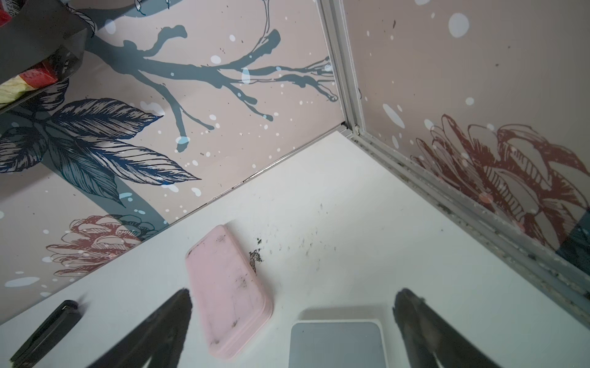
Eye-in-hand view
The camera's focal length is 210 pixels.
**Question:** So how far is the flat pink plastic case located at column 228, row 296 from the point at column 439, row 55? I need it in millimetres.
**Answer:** Looks like 413 millimeters.

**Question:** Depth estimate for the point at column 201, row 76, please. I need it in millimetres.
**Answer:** Depth: 434 millimeters.

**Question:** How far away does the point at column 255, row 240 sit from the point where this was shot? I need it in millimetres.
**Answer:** I'd estimate 387 millimeters.

